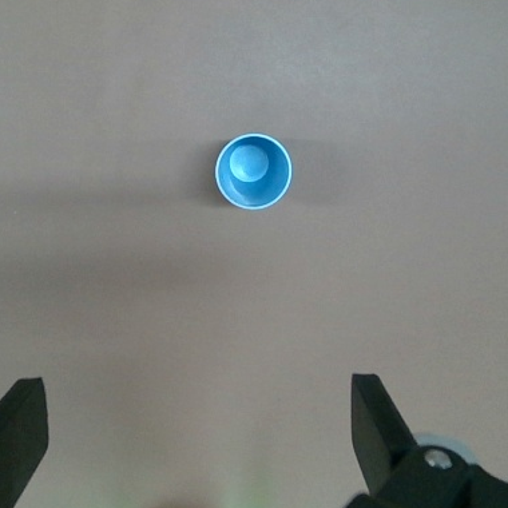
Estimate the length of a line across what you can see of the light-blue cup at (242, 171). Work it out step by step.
Real size ≈ 8.7 cm
Endpoints: (215, 171), (292, 171)
Size in pixels = 292 − 215 = 77 px
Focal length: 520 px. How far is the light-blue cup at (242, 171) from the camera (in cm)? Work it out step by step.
Distance from the camera = focal length × real size ÷ size in pixels = 520 × 8.7 ÷ 77 = 58.8 cm
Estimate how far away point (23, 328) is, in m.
0.672
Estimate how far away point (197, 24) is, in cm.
61.3
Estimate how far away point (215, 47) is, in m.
0.618
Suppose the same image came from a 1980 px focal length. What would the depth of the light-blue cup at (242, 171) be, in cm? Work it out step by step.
Distance from the camera = focal length × real size ÷ size in pixels = 1980 × 8.7 ÷ 77 = 223.7 cm
